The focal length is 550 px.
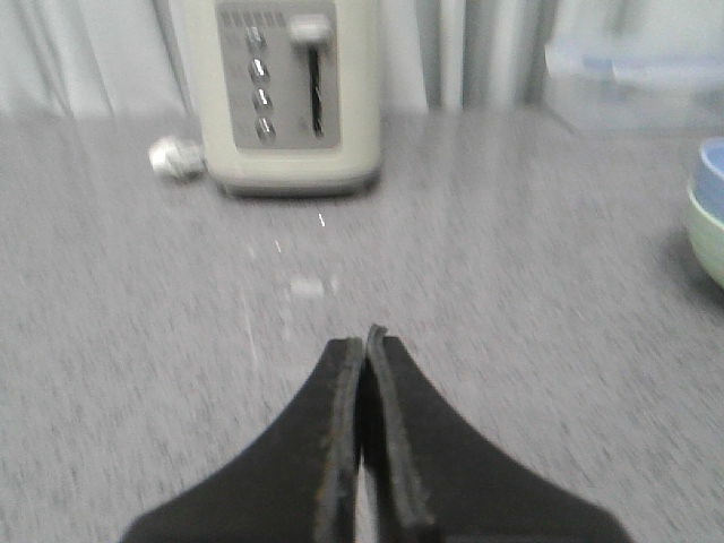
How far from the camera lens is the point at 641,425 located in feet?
0.85

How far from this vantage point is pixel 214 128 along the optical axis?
0.43 m

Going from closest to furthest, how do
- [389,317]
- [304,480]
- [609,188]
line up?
[304,480], [389,317], [609,188]

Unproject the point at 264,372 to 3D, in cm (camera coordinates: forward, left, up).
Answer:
(29.2, 5.2, -6.6)

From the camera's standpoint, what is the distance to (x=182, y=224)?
1.426 feet

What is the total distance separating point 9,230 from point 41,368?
18.5 centimetres

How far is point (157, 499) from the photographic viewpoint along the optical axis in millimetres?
229

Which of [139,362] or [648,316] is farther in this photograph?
[648,316]

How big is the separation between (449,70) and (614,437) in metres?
0.51

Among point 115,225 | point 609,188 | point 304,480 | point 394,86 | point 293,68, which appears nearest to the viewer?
point 304,480

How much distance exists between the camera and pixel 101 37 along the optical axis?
0.63 m

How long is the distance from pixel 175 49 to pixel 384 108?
0.25 metres

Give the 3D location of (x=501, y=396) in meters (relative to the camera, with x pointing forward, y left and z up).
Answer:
(0.276, -0.069, -0.074)

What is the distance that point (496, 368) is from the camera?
293mm

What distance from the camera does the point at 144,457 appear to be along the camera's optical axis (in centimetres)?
24.7

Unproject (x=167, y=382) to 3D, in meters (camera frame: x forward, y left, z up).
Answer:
(0.287, 0.100, -0.070)

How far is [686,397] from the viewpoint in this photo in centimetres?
27.4

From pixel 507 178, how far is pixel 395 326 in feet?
0.79

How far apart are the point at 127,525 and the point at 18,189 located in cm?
38.2

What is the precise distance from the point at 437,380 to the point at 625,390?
93 millimetres

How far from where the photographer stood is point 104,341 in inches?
12.42

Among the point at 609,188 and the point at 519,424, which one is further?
the point at 609,188
